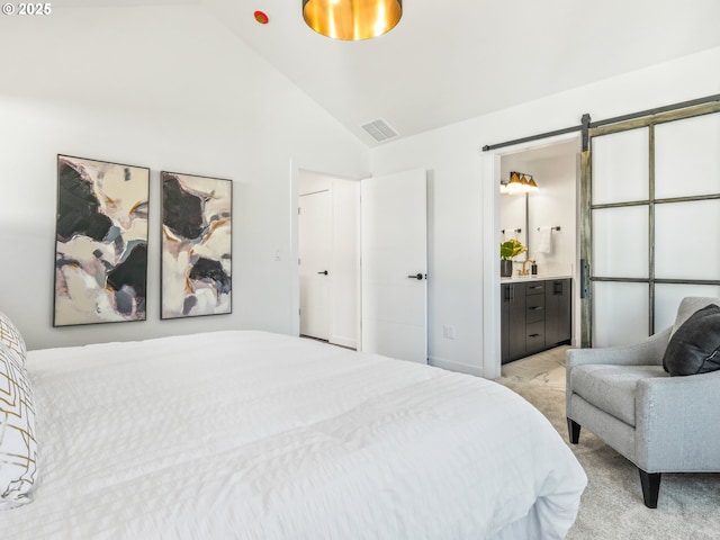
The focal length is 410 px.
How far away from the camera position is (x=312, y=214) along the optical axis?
5566 millimetres

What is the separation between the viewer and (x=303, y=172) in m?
3.99

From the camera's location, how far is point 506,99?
339 cm

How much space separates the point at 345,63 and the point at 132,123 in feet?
5.57

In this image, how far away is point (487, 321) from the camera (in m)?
3.59

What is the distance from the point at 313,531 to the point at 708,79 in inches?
130

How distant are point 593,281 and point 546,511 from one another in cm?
222

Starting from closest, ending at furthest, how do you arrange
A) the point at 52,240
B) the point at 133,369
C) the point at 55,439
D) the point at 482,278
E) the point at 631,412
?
the point at 55,439 → the point at 133,369 → the point at 631,412 → the point at 52,240 → the point at 482,278

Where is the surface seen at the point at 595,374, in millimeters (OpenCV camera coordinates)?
(1198, 529, 2100)

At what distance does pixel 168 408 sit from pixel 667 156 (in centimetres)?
314

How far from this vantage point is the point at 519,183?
16.4 feet

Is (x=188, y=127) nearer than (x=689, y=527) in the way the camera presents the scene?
No

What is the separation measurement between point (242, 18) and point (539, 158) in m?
3.88

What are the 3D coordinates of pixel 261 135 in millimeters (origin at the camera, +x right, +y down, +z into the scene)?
(-862, -1177, 3615)

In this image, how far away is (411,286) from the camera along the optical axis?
13.1 ft

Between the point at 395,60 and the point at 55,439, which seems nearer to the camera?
the point at 55,439

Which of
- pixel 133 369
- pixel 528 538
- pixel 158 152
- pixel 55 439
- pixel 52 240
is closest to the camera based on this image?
pixel 55 439

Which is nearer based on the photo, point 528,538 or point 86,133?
point 528,538

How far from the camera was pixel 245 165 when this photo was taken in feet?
11.5

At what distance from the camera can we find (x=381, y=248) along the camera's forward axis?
4285 mm

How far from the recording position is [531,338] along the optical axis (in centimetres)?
438

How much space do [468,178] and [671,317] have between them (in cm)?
188

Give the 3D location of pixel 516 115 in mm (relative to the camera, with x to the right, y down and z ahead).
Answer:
(1307, -1288, 3439)
